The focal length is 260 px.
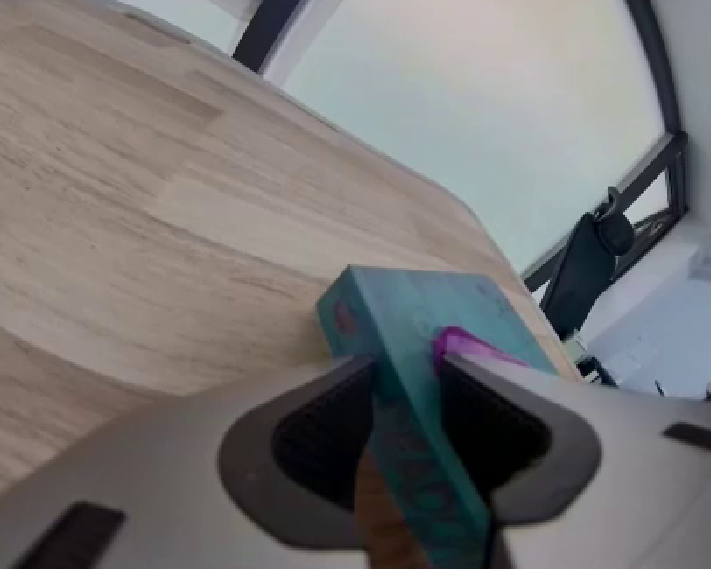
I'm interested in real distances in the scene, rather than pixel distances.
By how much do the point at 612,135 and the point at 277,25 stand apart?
1353 millimetres

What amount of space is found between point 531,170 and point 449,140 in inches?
16.21

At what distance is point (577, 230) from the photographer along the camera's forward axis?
597mm

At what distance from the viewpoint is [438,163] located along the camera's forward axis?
2.696 ft

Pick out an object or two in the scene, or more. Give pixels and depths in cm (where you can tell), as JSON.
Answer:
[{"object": "teal hardcover book", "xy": [443, 305], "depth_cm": 14.9}, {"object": "black office chair", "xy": [594, 261], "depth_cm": 67.0}, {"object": "light wooden counter", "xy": [67, 202]}, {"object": "dark-framed window", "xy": [417, 7]}]

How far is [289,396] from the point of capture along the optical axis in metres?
0.083

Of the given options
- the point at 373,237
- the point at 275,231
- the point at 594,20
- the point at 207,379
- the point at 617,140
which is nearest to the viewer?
the point at 207,379

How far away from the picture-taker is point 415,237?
28.1 centimetres

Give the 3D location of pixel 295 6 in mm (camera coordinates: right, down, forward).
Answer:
(-166, -599, 391)

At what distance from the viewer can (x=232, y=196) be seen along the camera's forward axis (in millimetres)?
159

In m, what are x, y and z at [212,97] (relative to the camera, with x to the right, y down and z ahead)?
(-0.150, -0.176, 0.211)

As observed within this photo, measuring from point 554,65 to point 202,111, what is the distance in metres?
1.020

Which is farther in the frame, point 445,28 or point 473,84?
point 473,84

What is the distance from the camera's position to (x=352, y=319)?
0.413 ft

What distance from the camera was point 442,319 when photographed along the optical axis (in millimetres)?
144

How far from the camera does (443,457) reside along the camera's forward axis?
0.109 m

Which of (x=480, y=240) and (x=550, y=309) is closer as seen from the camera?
(x=480, y=240)

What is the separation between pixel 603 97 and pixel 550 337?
105.7 cm
